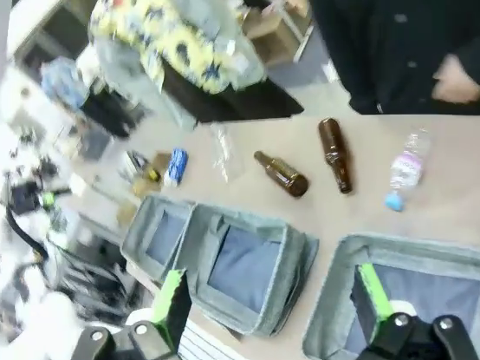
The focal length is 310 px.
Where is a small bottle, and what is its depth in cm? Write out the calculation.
Position in the image: (285, 176)
Endpoints: (274, 180), (287, 164)
Apparent size = sqrt((287 - 274)**2 + (180 - 164)**2) = 21 px
True size ~ 4.8 cm
Distance from the camera = focal length * true size / apparent size = 310 * 4.8 / 21 = 70.9 cm
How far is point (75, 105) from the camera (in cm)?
371.6
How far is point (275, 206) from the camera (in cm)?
73.1
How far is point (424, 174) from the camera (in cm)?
53.9
